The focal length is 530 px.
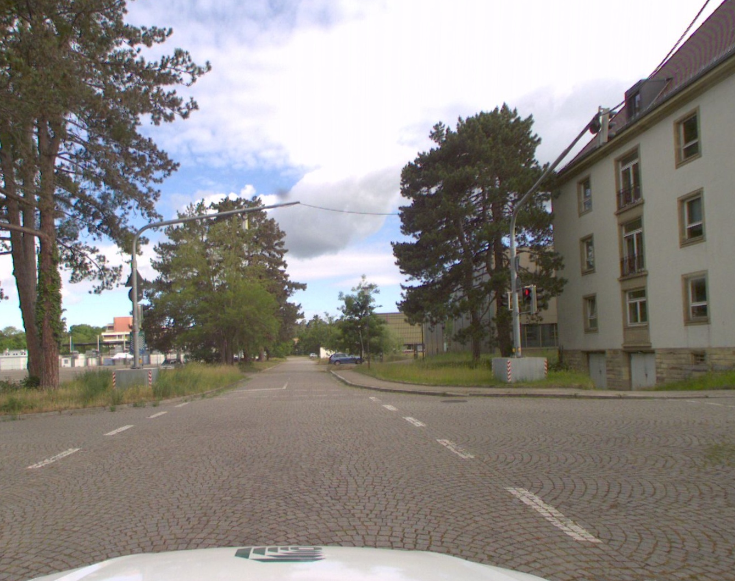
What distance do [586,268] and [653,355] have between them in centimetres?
728

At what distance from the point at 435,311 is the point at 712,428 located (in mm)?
24145

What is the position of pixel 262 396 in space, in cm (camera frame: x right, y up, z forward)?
(-383, -372, 1831)

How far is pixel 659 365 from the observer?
28.5 metres

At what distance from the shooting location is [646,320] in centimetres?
3190

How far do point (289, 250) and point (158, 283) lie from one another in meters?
16.2

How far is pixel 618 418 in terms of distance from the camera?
1137cm

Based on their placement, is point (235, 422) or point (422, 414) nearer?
point (235, 422)

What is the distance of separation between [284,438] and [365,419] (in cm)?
292

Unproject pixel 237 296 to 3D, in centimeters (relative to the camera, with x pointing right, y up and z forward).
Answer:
(-1212, -51, 4728)

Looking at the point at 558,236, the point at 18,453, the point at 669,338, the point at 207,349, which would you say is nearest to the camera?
the point at 18,453

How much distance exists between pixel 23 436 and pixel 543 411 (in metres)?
11.1

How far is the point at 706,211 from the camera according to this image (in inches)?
1011

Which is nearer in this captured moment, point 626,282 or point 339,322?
point 626,282

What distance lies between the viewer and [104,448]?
8263 mm

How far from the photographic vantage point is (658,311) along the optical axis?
93.9 feet

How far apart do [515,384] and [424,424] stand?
10169 mm

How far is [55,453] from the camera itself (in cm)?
783

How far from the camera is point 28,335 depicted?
720 inches

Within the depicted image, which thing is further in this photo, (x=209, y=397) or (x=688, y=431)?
(x=209, y=397)

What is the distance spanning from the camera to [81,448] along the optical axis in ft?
27.0

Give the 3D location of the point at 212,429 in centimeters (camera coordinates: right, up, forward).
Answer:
(-318, -276, 1019)

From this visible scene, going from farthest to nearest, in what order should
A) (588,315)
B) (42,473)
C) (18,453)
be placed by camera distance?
1. (588,315)
2. (18,453)
3. (42,473)
